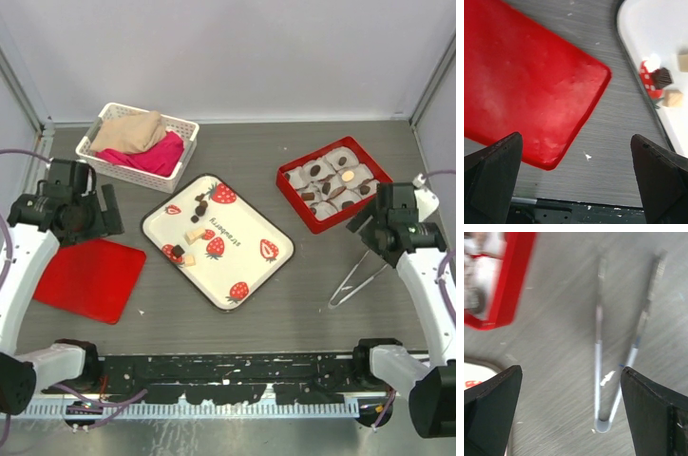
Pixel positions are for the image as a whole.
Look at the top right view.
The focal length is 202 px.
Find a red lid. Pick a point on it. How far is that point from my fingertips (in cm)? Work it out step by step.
Where the fingertips would meet: at (575, 137), depth ≈ 14.9 cm
Red lid: at (502, 84), depth ≈ 30.0 cm
Ahead = object depth - fingertip depth = 30.0 - 14.9 = 15.1 cm
Right of the fingertips ≈ -11.2 cm
Down from the fingertips ≈ -6.1 cm
Distance = √(ahead² + right² + down²) = √(15.1² + (-11.2)² + (-6.1)²) = 19.8 cm
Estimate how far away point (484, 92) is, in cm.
30.1
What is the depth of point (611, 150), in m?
0.358
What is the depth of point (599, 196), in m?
0.388
